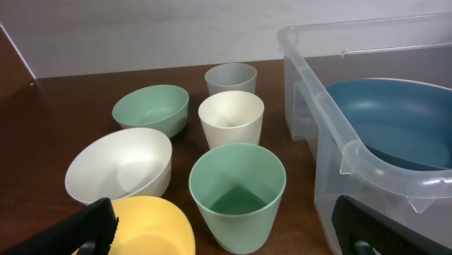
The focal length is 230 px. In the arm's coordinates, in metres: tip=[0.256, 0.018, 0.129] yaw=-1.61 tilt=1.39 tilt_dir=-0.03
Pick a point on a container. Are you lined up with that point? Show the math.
Container: at (367, 163)
Going straight down, the gripper lands: below the picture
Offset right in the picture ≈ 0.075 m
Offset up in the picture ≈ 0.031 m
Picture right, in the arm's axes = (cos(yaw), sin(yaw)) = (cos(-1.61), sin(-1.61)) = (-0.039, -0.999)
Picture up, in the arm's axes = (-sin(yaw), cos(yaw)) = (0.999, -0.039)
Move = offset right × picture right + offset up × picture up = 0.075 × (-0.039, -0.999) + 0.031 × (0.999, -0.039) = (0.028, -0.076) m
Target = tip + move = (0.256, 0.018) + (0.028, -0.076) = (0.284, -0.058) m
Distance to move = √(0.028² + (-0.076)²) = 0.081 m
Lined up (within 0.02 m)? 0.081 ≥ 0.02, so no
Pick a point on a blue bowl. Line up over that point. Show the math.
Blue bowl: at (395, 120)
Going straight down, the gripper lands: below the picture
Offset right in the picture ≈ 0.231 m
Offset up in the picture ≈ 0.209 m
Picture right, in the arm's axes = (cos(yaw), sin(yaw)) = (cos(-1.61), sin(-1.61)) = (-0.039, -0.999)
Picture up, in the arm's axes = (-sin(yaw), cos(yaw)) = (0.999, -0.039)
Move = offset right × picture right + offset up × picture up = 0.231 × (-0.039, -0.999) + 0.209 × (0.999, -0.039) = (0.200, -0.239) m
Target = tip + move = (0.256, 0.018) + (0.200, -0.239) = (0.456, -0.221) m
Distance to move = √(0.200² + (-0.239)²) = 0.312 m
Lined up before moving (within 0.02 m)? 0.312 ≥ 0.02, so no
